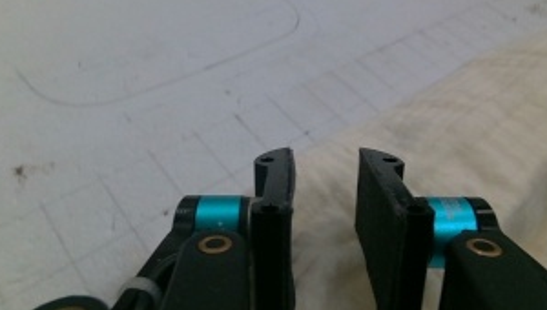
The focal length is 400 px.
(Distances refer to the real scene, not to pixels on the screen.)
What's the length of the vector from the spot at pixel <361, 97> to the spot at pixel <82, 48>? approximately 13.2 cm
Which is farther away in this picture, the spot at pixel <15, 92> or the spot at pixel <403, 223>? the spot at pixel <15, 92>
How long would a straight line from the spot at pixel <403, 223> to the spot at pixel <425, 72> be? approximately 16.1 cm
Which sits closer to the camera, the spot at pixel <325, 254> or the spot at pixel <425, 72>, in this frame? the spot at pixel <325, 254>
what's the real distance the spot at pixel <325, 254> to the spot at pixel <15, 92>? approximately 13.8 cm
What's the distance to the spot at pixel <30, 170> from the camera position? approximately 14.0 cm
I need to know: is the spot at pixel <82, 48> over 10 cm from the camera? yes
